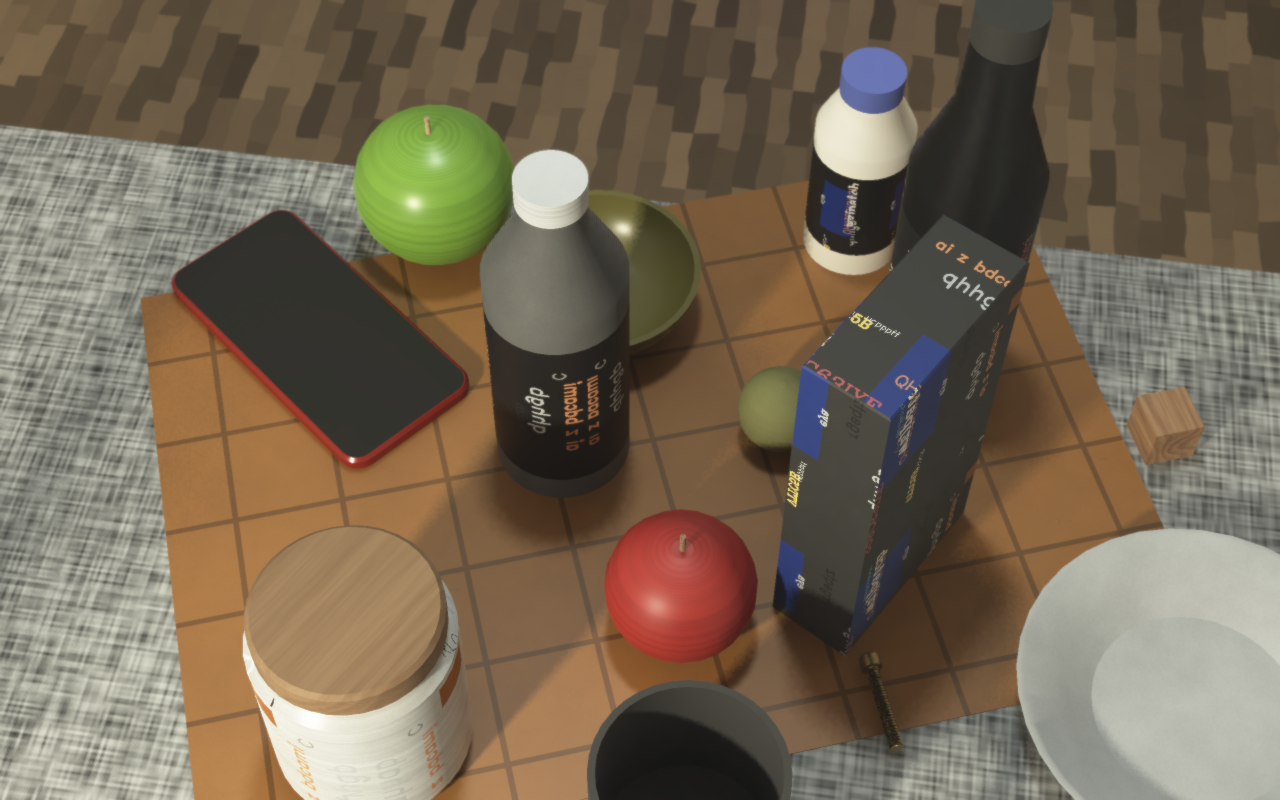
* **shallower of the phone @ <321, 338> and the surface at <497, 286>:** The surface at <497, 286>
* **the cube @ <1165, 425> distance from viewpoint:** 34.6 inches
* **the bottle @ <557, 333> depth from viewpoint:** 30.8 inches
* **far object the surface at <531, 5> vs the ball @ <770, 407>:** The surface at <531, 5>
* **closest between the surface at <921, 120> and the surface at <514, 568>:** The surface at <514, 568>
